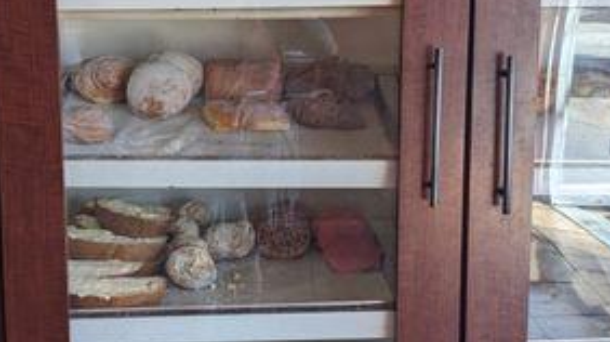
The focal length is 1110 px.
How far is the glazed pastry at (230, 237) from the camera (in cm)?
166.1
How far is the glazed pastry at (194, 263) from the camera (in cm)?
162.5
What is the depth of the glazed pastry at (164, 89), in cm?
162.9
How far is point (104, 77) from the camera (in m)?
1.565
